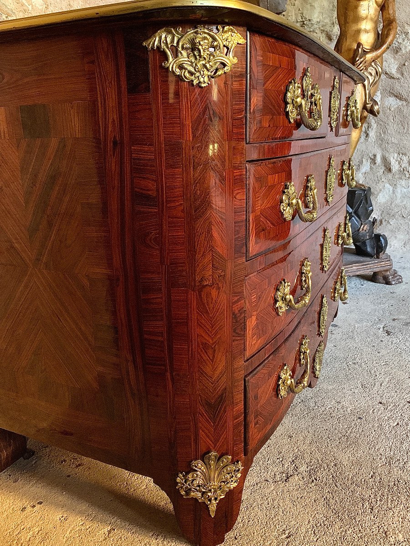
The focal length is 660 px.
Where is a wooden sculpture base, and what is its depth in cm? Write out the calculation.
Position in the image: (371, 267)
Edge pixels: (343, 257), (402, 278)
Size in the image = √((402 - 343)² + (278 - 257)²) = 63 px
True size ≈ 25.6 cm
Depth = focal length × true size / size in the image = 660 × 25.6 / 63 = 268.2 cm
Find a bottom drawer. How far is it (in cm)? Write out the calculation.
Position in the image: (289, 362)
Edge pixels: (246, 452), (340, 270)
Size in the image = √((340 - 246)² + (452 - 270)²) = 205 px
True size ≈ 43.2 cm
Depth = focal length × true size / size in the image = 660 × 43.2 / 205 = 139.1 cm
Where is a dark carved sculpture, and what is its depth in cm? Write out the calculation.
Position in the image: (364, 223)
Edge pixels: (355, 188), (372, 257)
Size in the image = √((372 - 355)² + (257 - 188)²) = 71 px
True size ≈ 29.3 cm
Depth = focal length × true size / size in the image = 660 × 29.3 / 71 = 272.4 cm
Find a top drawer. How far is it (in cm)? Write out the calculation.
Position in the image: (274, 89)
Edge pixels: (280, 41), (284, 139)
Size in the image = √((284 - 280)² + (139 - 41)²) = 98 px
True size ≈ 17.0 cm
Depth = focal length × true size / size in the image = 660 × 17.0 / 98 = 114.5 cm
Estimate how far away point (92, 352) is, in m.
1.245
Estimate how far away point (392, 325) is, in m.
2.315
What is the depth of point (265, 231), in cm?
120.6
